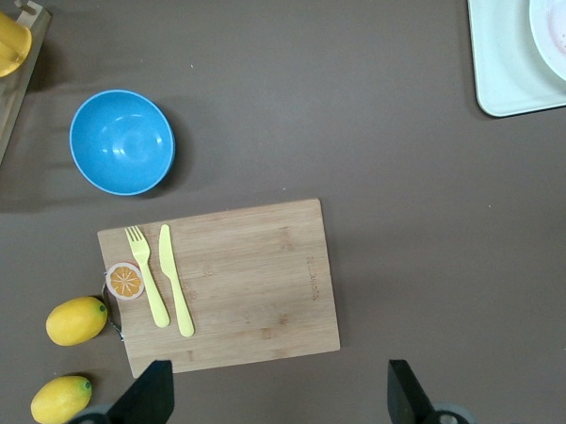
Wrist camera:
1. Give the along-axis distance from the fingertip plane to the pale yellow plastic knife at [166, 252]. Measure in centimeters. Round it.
Roughly 37 centimeters.
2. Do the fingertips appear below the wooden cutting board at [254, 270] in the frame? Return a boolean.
True.
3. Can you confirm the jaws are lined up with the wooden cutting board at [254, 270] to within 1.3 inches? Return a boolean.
False
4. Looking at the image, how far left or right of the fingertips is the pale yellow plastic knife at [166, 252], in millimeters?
Best guess: 193 millimeters to the left.
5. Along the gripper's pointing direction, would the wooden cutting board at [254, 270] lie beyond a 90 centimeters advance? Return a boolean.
False
